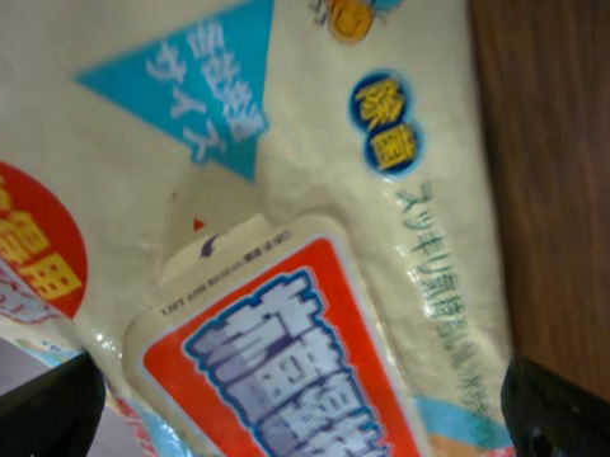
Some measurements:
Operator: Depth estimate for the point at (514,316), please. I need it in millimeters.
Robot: 151 millimeters.
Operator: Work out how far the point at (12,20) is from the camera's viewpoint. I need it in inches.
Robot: About 3.0 inches.
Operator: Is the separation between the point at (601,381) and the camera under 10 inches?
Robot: Yes
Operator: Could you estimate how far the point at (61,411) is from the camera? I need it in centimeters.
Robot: That's 7.9 centimeters.
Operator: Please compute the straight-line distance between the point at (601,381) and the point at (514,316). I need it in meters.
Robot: ~0.078 meters
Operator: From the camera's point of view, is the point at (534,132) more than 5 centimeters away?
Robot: Yes
